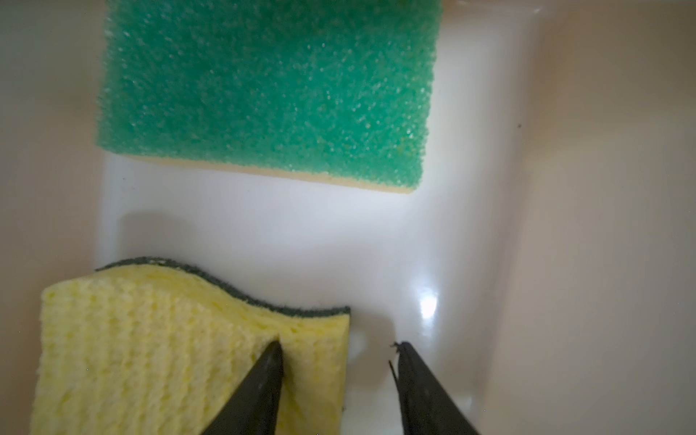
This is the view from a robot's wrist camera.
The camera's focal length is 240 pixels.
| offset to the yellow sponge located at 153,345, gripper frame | 69 mm to the left; 8 mm up; 2 mm back |
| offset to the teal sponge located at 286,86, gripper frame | 19 mm to the left; 88 mm up; 37 mm forward |
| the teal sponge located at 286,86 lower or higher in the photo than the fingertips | higher |
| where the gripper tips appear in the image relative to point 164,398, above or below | above |
